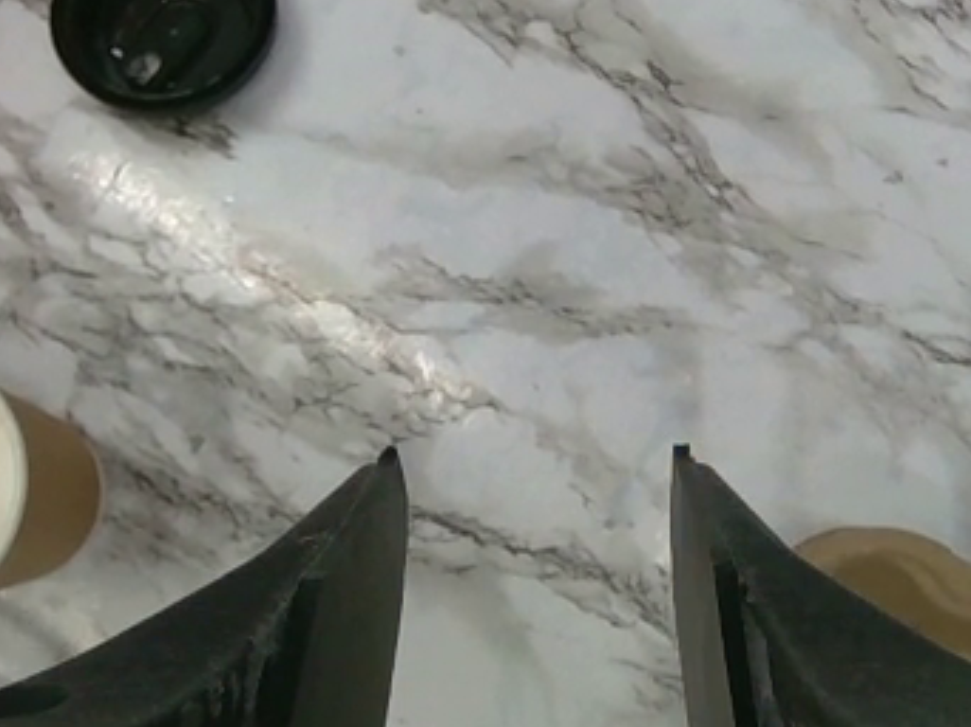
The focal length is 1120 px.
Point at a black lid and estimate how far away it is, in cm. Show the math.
Location: (166, 1)
Edges: (52, 12), (273, 12)
Size in pixels = 273 − 52 = 221 px
Real size ≈ 8.9 cm
Distance = focal length × real size / size in pixels = 1120 × 8.9 / 221 = 45.1 cm
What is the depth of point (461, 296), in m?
0.45
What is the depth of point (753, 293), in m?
0.45
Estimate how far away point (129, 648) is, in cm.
8.8
